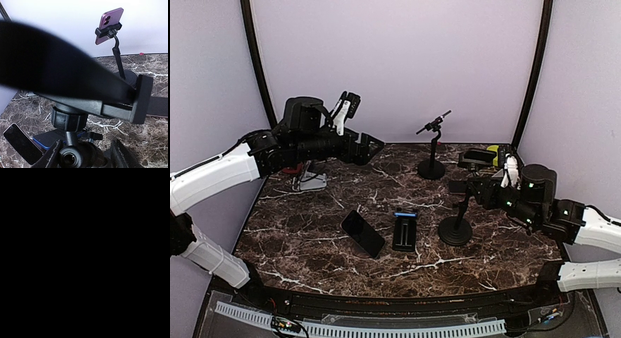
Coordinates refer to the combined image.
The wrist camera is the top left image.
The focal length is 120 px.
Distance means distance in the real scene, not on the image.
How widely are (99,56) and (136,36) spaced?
0.814 ft

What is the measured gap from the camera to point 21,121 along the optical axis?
0.51 m

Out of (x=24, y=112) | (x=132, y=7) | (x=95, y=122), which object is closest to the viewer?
(x=95, y=122)

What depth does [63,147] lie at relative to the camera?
7.9 centimetres

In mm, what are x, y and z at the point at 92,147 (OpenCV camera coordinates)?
(7, 49, 84)

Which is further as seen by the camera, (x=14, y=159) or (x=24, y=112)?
(x=24, y=112)

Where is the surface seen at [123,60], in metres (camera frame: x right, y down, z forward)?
(0.189, -0.114, 0.539)

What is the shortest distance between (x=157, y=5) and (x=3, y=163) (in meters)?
0.93

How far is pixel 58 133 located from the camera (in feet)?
1.01

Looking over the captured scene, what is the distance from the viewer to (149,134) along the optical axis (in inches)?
10.66

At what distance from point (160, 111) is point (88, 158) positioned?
308mm

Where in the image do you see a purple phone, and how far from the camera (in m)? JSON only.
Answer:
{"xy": [115, 17], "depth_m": 0.278}

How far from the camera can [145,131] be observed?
0.924 feet

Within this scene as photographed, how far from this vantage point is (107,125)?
0.35 meters

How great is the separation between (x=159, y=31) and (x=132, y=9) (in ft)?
0.50

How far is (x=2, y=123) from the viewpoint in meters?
0.56

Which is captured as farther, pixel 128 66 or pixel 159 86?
pixel 128 66

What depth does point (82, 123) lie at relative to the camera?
8.5 centimetres
